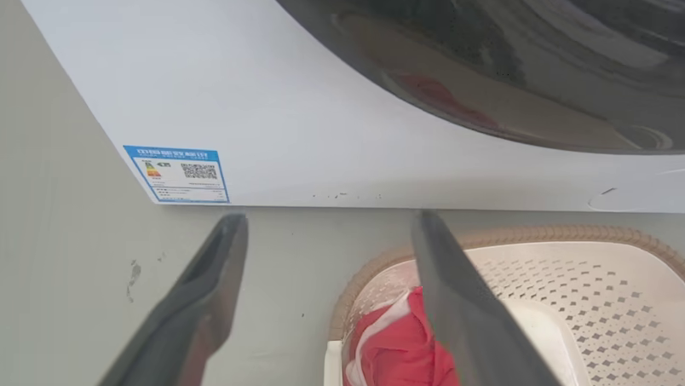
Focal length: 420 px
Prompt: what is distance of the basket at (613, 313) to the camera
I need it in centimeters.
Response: Its depth is about 38.4 cm.

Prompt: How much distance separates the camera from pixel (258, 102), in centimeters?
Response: Its depth is about 27.5 cm.

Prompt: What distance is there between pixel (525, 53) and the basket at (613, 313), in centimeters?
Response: About 30.6 cm.

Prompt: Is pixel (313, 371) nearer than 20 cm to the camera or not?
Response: no

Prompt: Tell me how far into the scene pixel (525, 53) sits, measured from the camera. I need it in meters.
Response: Pixel (525, 53) sits about 0.200 m away.

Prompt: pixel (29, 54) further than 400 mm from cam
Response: yes

